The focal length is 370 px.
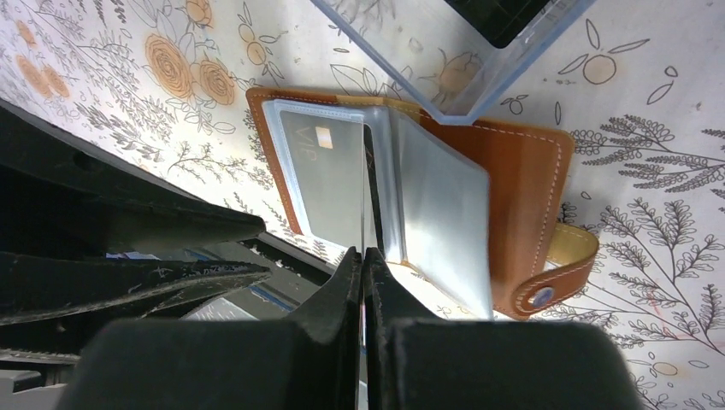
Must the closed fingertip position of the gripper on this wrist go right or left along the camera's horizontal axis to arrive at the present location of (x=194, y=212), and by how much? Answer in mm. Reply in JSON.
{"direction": "left", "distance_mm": 74}

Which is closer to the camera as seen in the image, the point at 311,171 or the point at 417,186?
the point at 417,186

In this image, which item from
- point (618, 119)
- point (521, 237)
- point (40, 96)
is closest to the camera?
point (618, 119)

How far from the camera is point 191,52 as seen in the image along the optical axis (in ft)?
0.692

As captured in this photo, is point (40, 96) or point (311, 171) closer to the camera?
point (311, 171)

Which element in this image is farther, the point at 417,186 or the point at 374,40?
the point at 417,186

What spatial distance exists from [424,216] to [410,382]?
151 millimetres

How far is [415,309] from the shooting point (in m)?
0.085

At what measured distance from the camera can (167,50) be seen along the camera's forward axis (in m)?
0.221

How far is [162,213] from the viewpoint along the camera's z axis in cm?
15.3

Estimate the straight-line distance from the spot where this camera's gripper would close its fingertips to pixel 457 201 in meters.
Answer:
0.045

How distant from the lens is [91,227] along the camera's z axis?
14.8 cm

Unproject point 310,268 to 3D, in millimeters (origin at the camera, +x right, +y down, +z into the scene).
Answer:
(-44, 47, 293)

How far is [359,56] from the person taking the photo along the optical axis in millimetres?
159

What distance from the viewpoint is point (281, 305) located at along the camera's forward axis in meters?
0.347

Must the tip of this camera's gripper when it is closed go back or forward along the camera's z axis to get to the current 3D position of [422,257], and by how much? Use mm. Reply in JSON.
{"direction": "forward", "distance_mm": 48}

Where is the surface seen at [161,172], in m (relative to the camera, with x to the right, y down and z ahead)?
(-0.179, -0.032, 0.322)

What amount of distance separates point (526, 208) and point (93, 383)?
155 millimetres

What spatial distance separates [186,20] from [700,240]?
0.254 meters

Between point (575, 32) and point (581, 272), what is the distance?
0.090 metres

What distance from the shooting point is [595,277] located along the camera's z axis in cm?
16.3

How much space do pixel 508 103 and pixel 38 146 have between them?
0.546 feet

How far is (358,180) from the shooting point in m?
0.190

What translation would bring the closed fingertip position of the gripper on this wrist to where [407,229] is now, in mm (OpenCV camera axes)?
(23, -8, 48)

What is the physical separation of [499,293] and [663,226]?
0.077 metres

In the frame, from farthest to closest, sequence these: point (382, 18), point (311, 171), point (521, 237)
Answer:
point (311, 171) > point (521, 237) > point (382, 18)

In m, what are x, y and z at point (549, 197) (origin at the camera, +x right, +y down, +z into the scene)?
(0.073, -0.005, 0.147)
